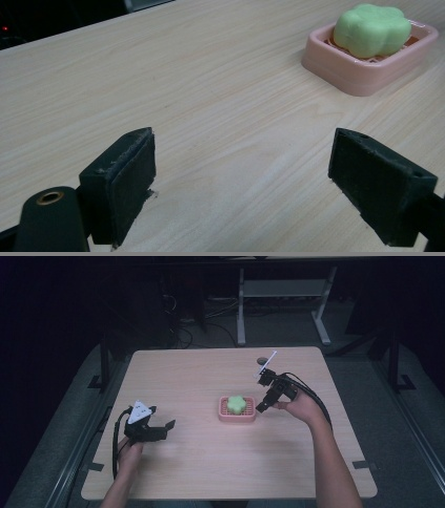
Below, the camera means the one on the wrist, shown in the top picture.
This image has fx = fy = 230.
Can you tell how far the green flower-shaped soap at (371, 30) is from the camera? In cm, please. About 21.2 centimetres from the camera.
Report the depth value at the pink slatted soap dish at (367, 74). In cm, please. The depth is 20.7 centimetres.
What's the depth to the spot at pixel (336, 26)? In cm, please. Estimated at 24.1 centimetres.
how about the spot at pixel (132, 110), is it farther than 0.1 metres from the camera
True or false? True
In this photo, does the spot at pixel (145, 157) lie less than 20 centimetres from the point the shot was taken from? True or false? True
